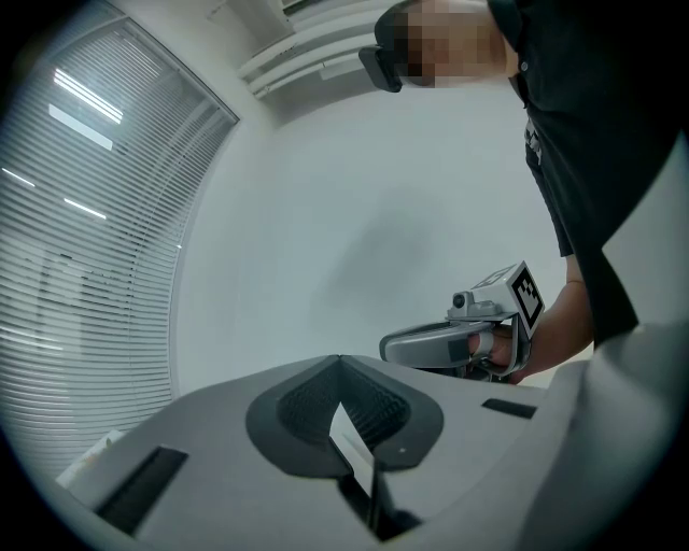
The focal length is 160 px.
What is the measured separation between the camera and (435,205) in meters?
0.498

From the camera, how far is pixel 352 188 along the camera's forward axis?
2.034 ft

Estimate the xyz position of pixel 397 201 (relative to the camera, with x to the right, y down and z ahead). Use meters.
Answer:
(0.190, -0.264, 0.546)

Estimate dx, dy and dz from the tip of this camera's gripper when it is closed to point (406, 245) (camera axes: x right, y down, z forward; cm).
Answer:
(19.1, -14.7, 39.7)

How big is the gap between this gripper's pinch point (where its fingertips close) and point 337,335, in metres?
0.440

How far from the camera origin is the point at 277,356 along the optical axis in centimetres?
57.7

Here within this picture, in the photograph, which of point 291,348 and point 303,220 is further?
point 303,220

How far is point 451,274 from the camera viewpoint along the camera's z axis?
0.442m

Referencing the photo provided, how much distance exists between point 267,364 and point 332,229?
0.609 m

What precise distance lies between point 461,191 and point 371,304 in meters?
0.517

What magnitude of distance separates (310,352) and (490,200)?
83.9 centimetres

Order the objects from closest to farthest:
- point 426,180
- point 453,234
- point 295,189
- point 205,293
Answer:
point 453,234 < point 426,180 < point 205,293 < point 295,189

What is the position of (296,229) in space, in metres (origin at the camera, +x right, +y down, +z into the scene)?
(-0.209, -0.192, 0.668)

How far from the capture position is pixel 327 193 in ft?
2.155

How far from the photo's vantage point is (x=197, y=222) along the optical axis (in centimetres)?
57.3

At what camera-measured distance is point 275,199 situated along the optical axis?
766 mm

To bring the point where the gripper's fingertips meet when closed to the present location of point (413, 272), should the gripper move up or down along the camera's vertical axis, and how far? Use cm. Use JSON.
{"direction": "up", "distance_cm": 5.8}

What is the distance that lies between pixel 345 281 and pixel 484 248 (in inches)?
18.68

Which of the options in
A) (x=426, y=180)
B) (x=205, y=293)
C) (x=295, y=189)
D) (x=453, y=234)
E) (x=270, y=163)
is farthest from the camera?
(x=270, y=163)

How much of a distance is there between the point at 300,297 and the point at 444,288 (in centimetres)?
48.9

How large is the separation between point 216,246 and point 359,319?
2.441 ft

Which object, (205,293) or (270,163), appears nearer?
(205,293)

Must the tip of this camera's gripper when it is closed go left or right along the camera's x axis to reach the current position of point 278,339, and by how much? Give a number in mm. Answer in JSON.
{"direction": "left", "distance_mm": 273}

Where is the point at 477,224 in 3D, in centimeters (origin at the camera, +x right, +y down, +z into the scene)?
(43.6, -16.6, 43.8)

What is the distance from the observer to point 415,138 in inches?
22.69

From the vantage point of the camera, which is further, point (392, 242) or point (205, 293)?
point (205, 293)

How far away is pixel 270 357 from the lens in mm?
585
